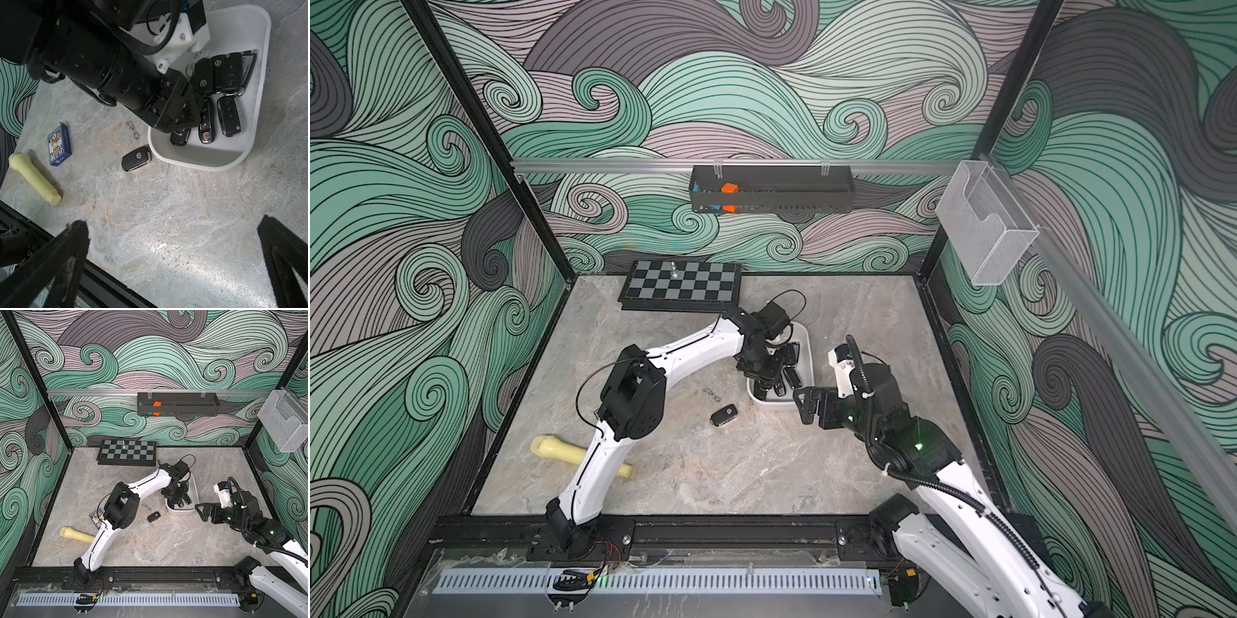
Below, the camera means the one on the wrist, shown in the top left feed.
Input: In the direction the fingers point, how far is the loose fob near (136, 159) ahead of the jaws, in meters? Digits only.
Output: 0.253
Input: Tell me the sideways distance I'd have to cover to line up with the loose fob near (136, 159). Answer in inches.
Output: left: 3.1
